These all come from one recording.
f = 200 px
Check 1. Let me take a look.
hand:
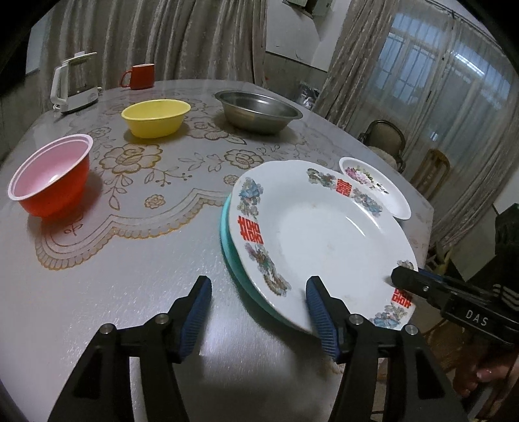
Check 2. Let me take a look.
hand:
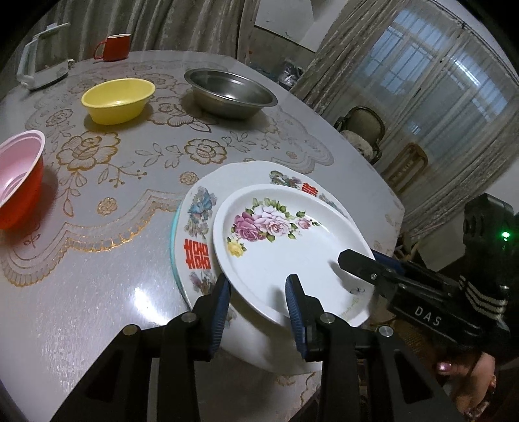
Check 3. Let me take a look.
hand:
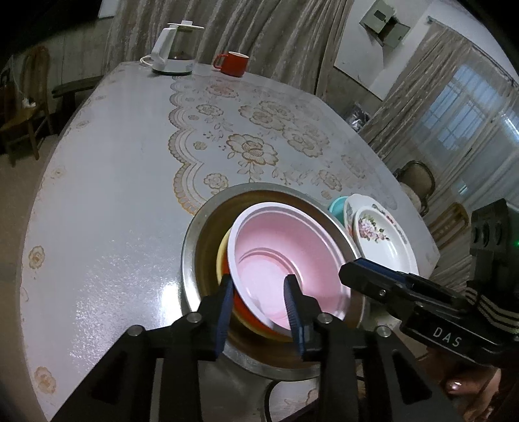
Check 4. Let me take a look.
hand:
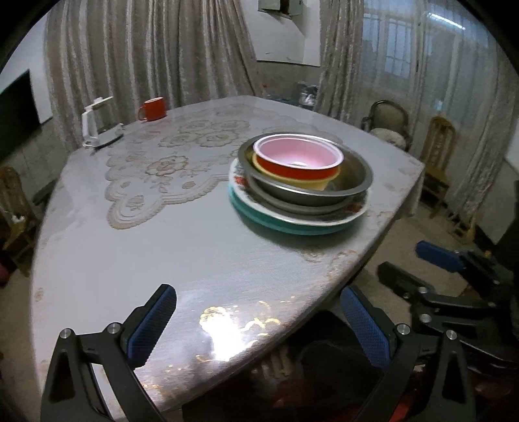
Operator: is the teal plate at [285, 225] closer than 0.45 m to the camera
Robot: Yes.
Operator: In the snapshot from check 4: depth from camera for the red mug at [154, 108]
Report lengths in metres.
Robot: 0.565 m from the camera.
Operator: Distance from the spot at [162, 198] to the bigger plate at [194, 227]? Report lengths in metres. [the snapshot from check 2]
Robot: 0.065 m or so.
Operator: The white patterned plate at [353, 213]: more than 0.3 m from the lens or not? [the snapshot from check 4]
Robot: No.
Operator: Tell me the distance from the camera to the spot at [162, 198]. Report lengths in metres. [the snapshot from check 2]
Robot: 0.171 m, roughly.
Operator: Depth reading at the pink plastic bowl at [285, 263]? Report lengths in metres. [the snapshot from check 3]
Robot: Maybe 0.183 m.
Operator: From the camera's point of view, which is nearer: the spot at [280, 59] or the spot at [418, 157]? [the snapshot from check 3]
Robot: Going with the spot at [280, 59].
